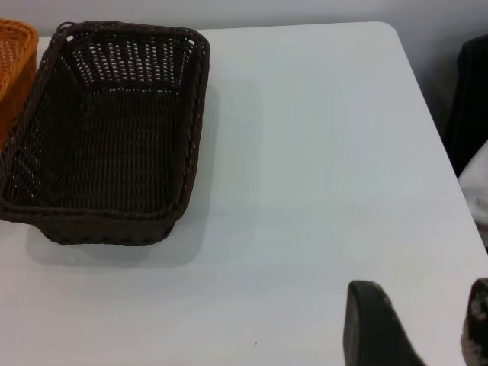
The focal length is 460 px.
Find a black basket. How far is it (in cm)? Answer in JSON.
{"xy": [107, 130], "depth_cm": 63.1}
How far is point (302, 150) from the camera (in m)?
0.609
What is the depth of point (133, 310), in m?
0.491
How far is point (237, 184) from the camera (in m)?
0.580
